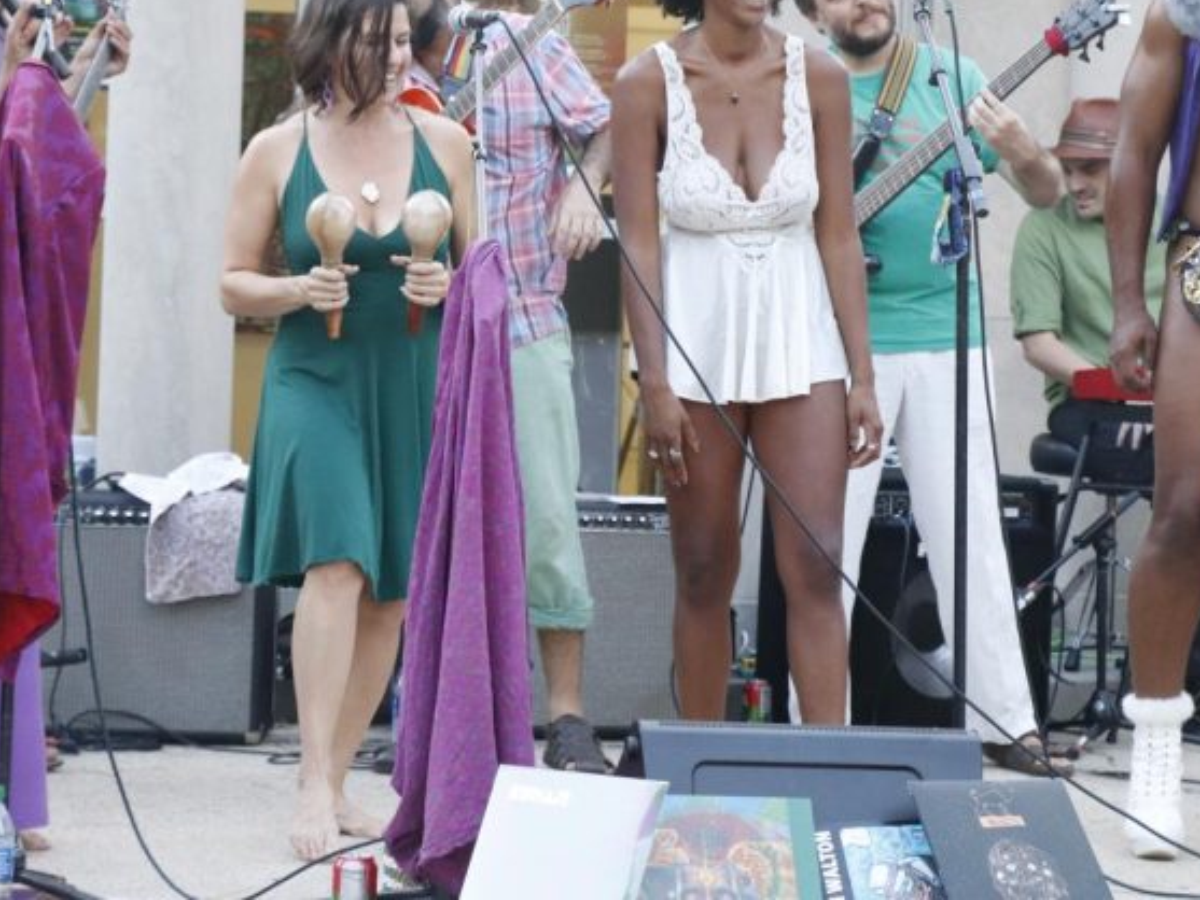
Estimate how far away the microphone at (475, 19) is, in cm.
605.9
